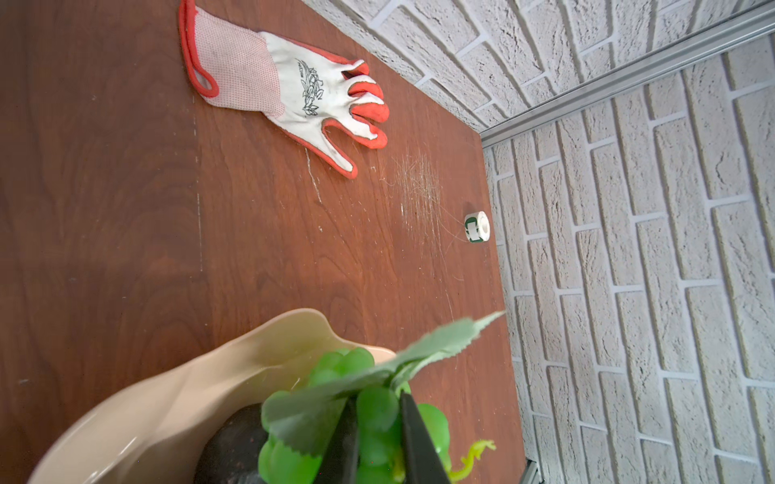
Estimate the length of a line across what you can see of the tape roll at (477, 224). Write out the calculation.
Actual size ≈ 5.2 cm
Endpoints: (475, 213), (480, 242)
Apparent size = sqrt((480 - 475)^2 + (242 - 213)^2) = 29 px
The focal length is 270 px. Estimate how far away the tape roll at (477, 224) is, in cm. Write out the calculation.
Distance = focal length * actual size / apparent size = 270 * 5.2 / 29 = 48.4 cm
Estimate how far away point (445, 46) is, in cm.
40.3
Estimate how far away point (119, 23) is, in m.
0.177
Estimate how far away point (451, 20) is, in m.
0.364
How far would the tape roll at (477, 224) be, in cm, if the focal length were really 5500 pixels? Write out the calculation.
Distance = focal length * actual size / apparent size = 5500 * 5.2 / 29 = 986.2 cm
